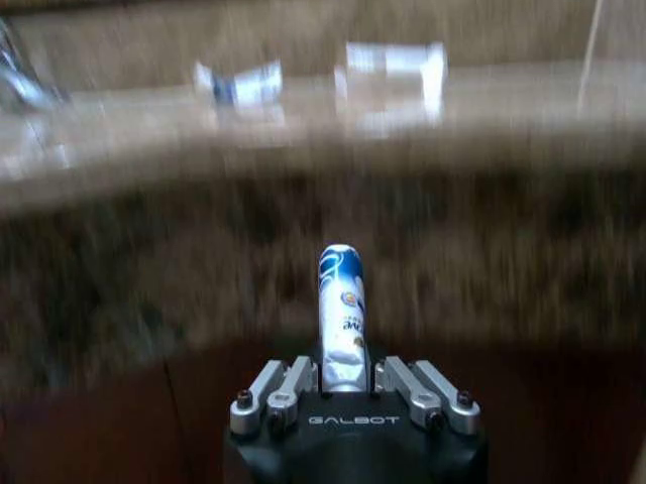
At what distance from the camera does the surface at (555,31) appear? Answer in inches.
I'd say 20.5in.

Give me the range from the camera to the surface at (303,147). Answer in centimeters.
26.0cm.

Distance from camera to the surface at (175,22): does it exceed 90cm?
No.

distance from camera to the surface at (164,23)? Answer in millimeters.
Approximately 595mm.

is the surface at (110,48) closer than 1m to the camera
Yes.

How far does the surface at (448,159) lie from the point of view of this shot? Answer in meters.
Roughly 0.242m.

